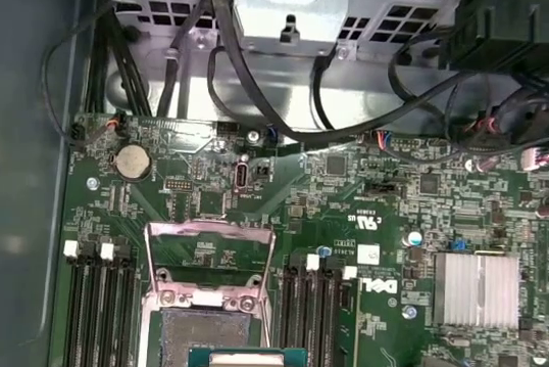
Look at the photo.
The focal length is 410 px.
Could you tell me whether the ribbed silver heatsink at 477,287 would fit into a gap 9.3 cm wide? yes
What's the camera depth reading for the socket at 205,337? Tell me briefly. Estimated at 23.5 cm.
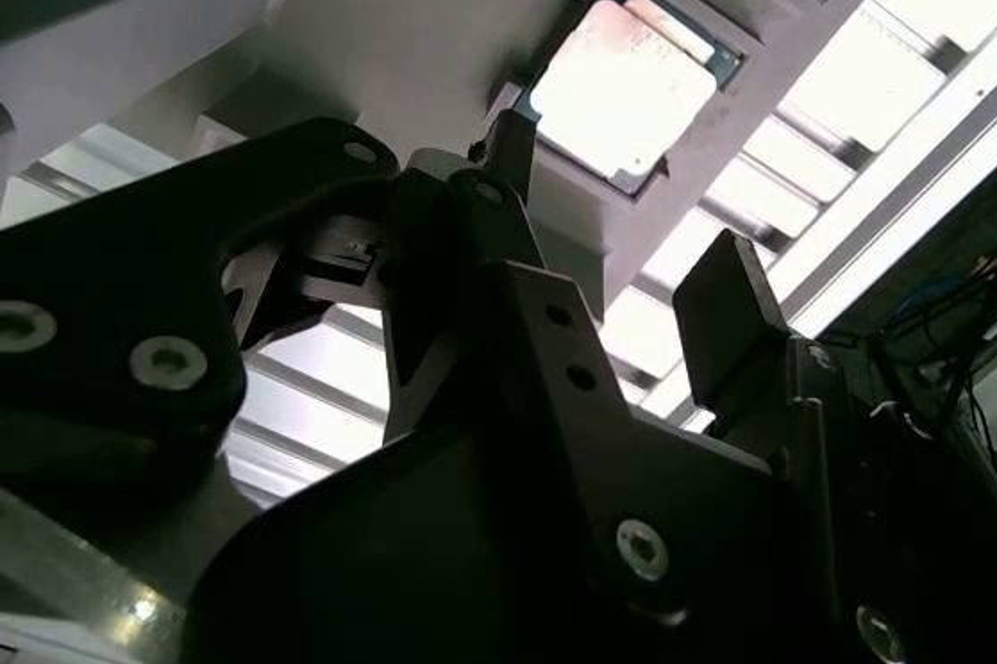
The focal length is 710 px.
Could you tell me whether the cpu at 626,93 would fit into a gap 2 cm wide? no
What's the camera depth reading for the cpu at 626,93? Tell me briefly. Estimated at 20.2 cm.
